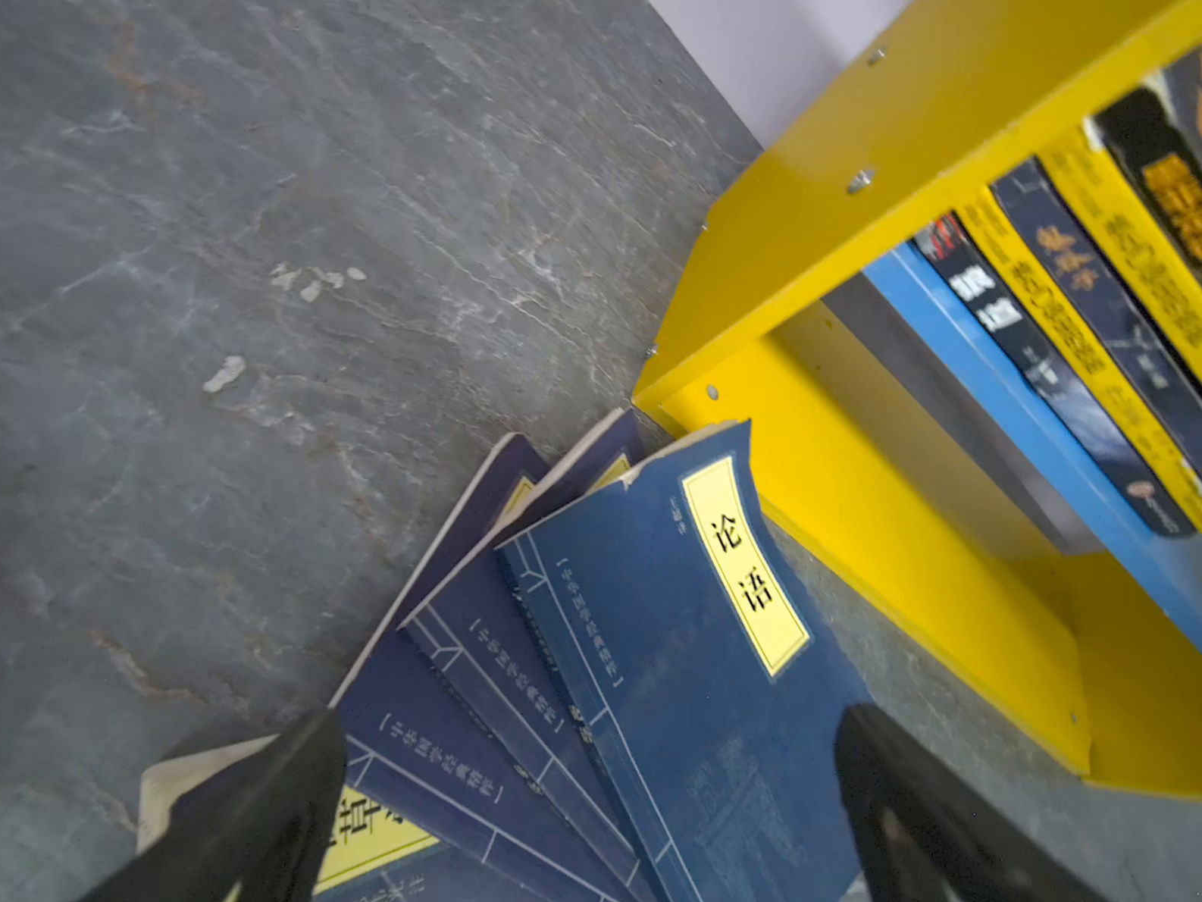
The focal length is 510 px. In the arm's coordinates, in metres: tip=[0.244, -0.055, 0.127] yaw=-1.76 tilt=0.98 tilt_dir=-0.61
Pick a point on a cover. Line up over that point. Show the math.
Cover: pixel (467, 630)
Where the gripper would land: (423, 716)
Offset right in the image ~ 0.011 m
Offset up in the image ~ 0.024 m
Image right, in the arm's axes = (cos(yaw), sin(yaw)) = (cos(-1.76), sin(-1.76)) = (-0.188, -0.982)
Image up, in the arm's axes = (-sin(yaw), cos(yaw)) = (0.982, -0.188)
Move = offset right * image right + offset up * image up = 0.011 * (-0.188, -0.982) + 0.024 * (0.982, -0.188) = (0.021, -0.015) m
New position = tip + move = (0.244, -0.055) + (0.021, -0.015) = (0.265, -0.070) m
Length of the move = sqrt(0.021**2 + (-0.015)**2) = 0.026 m
Lined up already (within 0.02 m)? 0.026 >= 0.02, so no
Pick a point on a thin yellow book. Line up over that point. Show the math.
Thin yellow book: pixel (1104, 203)
Where the gripper would land: (423, 716)
Offset right in the image ~ 0.148 m
Offset up in the image ~ 0.137 m
Image right, in the arm's axes = (cos(yaw), sin(yaw)) = (cos(-1.76), sin(-1.76)) = (-0.188, -0.982)
Image up, in the arm's axes = (-sin(yaw), cos(yaw)) = (0.982, -0.188)
Move = offset right * image right + offset up * image up = 0.148 * (-0.188, -0.982) + 0.137 * (0.982, -0.188) = (0.107, -0.171) m
New position = tip + move = (0.244, -0.055) + (0.107, -0.171) = (0.351, -0.226) m
Length of the move = sqrt(0.107**2 + (-0.171)**2) = 0.202 m
Lined up already (within 0.02 m)? 0.202 >= 0.02, so no
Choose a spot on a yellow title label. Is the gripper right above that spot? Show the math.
Yellow title label: pixel (776, 630)
Where the gripper would land: (423, 716)
Offset right in the image ~ 0.153 m
Offset up in the image ~ 0.028 m
Image right, in the arm's axes = (cos(yaw), sin(yaw)) = (cos(-1.76), sin(-1.76)) = (-0.188, -0.982)
Image up, in the arm's axes = (-sin(yaw), cos(yaw)) = (0.982, -0.188)
Move = offset right * image right + offset up * image up = 0.153 * (-0.188, -0.982) + 0.028 * (0.982, -0.188) = (-0.001, -0.156) m
New position = tip + move = (0.244, -0.055) + (-0.001, -0.156) = (0.243, -0.211) m
Length of the move = sqrt((-0.001)**2 + (-0.156)**2) = 0.156 m
Lined up (within 0.02 m)? 0.156 >= 0.02, so no
